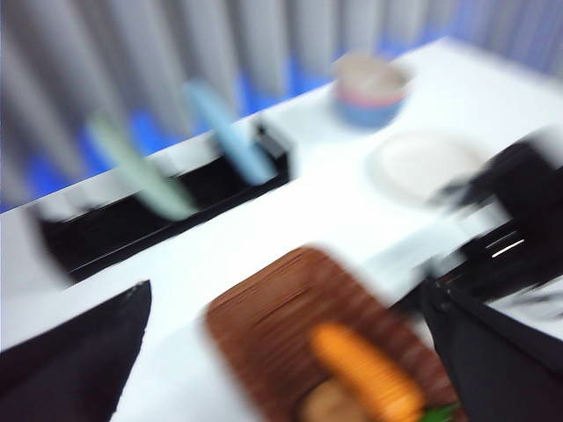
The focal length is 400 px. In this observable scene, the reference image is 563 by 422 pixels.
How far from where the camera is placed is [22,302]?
567 millimetres

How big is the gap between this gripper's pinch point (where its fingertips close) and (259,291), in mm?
395

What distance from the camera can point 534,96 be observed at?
0.903m

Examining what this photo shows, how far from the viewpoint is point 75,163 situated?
734 mm

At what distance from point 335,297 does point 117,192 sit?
1.446 ft

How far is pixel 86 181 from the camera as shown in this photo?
74.3cm

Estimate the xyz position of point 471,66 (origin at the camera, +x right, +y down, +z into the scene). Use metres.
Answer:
(0.460, -0.366, 1.010)

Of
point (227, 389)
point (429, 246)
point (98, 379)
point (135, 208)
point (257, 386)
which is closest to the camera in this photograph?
point (98, 379)

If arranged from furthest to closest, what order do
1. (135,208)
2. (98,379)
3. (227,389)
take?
(135,208) > (227,389) > (98,379)

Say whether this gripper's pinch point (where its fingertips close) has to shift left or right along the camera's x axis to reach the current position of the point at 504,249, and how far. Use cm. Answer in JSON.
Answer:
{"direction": "right", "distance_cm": 19.6}

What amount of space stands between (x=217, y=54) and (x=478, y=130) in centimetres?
53.5

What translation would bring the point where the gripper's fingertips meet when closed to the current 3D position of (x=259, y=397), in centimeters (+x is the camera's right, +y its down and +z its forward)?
(-2.9, 16.4, 27.7)

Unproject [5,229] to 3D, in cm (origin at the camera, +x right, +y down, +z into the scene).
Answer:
(-46.8, 3.0, 66.5)

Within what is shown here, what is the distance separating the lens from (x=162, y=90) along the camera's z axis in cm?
73.0

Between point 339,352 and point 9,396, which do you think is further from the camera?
point 339,352

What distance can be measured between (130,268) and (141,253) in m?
0.029

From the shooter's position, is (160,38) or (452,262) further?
(160,38)

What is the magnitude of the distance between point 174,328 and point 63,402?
18.78 inches

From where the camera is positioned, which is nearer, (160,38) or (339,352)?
(339,352)

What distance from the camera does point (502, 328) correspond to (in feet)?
0.311

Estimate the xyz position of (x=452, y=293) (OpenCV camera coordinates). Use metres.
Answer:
(0.047, 0.024, 0.116)

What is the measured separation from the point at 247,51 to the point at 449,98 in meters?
0.460

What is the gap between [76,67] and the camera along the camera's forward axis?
0.639 metres

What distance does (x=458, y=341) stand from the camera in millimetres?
110

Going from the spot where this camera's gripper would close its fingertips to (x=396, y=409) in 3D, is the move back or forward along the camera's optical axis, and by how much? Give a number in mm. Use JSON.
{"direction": "forward", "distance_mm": 271}

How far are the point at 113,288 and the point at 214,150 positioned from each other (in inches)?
12.59

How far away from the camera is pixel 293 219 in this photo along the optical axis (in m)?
0.663
